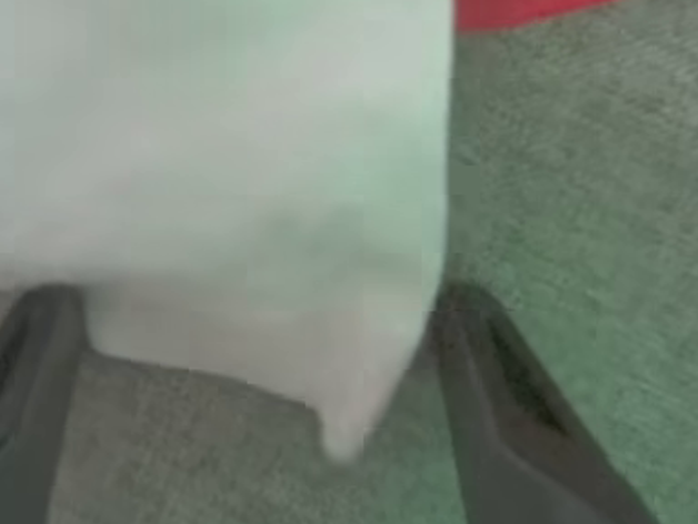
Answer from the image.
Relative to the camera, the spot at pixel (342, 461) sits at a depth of 108 mm.
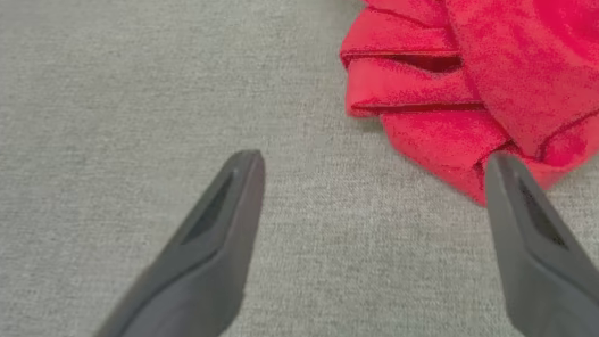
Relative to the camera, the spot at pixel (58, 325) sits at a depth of 228 mm.
